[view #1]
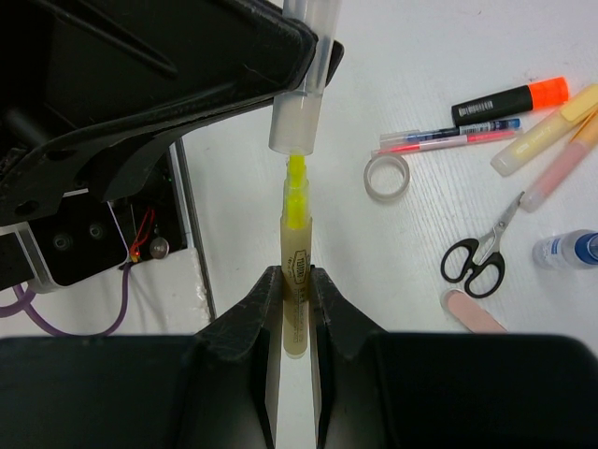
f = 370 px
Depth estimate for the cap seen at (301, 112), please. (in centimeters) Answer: ~9.0 centimetres
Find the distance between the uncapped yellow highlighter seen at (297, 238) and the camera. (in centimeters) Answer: ~12.3 centimetres
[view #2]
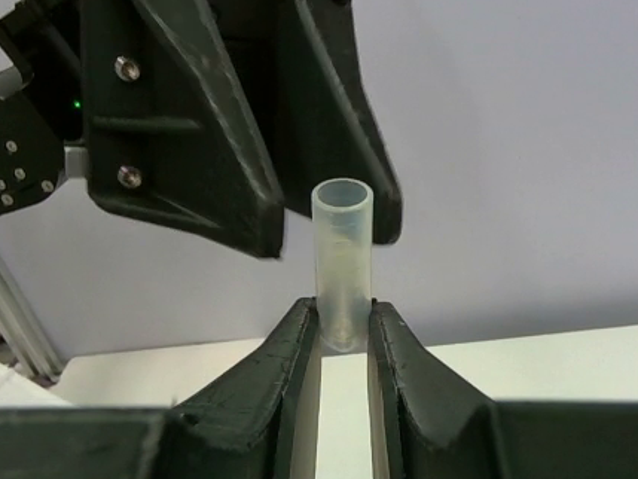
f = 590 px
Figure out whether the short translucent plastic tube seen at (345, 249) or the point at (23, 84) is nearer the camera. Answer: The short translucent plastic tube seen at (345, 249)
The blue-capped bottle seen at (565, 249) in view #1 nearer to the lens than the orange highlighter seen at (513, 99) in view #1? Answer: Yes
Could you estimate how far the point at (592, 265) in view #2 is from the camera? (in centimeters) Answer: ~65.7 centimetres
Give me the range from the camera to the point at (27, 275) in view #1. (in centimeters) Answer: ~16.4 centimetres
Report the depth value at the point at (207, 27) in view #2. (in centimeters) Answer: ~14.3 centimetres
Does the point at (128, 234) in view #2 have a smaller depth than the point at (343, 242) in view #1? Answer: No
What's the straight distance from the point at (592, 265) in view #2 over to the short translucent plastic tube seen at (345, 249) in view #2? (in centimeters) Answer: ~61.9 centimetres
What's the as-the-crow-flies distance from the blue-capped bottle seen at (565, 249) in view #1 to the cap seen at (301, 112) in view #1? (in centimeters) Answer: ~29.0 centimetres
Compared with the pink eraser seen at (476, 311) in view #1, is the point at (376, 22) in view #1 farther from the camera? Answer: Yes
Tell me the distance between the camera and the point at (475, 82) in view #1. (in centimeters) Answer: ~39.5 centimetres
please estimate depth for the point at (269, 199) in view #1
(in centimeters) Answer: ~45.3 centimetres
